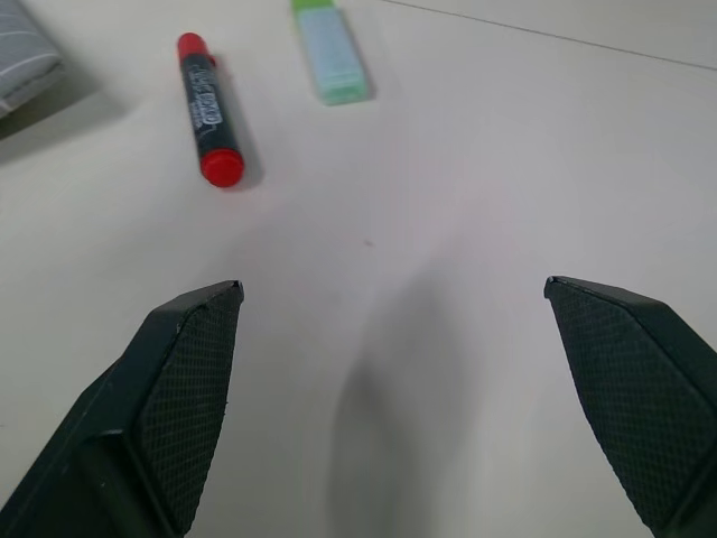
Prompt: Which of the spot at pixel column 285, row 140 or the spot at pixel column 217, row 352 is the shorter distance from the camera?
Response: the spot at pixel column 217, row 352

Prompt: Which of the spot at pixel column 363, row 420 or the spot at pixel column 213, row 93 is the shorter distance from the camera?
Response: the spot at pixel column 363, row 420

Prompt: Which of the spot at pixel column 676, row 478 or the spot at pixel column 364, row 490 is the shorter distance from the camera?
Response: the spot at pixel column 676, row 478

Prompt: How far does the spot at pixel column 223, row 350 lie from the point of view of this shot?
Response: 9 cm

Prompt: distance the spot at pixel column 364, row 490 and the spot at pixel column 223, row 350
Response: 7 cm

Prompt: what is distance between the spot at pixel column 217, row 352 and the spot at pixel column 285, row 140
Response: 15 cm

